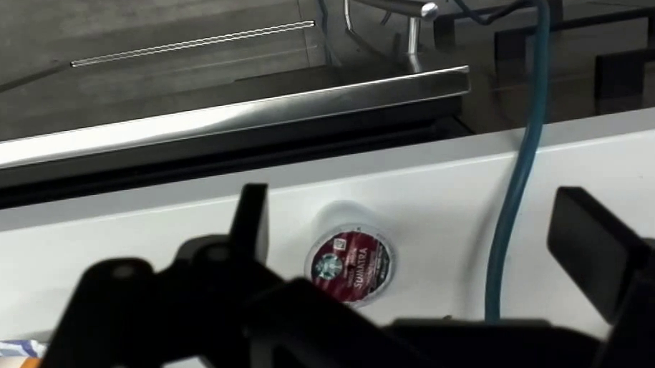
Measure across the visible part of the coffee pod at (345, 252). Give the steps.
Actual span ≈ 4.9 cm
Opposite edges: (313, 245), (395, 263)
Span in the image = sqrt((395 - 313)^2 + (263 - 245)^2) = 84 px
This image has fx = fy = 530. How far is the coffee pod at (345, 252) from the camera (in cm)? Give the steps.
Distance from the camera = focal length * actual span / span in the image = 530 * 4.9 / 84 = 30.9 cm
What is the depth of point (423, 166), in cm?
29.9
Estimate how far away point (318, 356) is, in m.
0.080
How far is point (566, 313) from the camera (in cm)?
33.2
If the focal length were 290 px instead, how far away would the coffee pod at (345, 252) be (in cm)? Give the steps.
Distance from the camera = focal length * actual span / span in the image = 290 * 4.9 / 84 = 16.9 cm
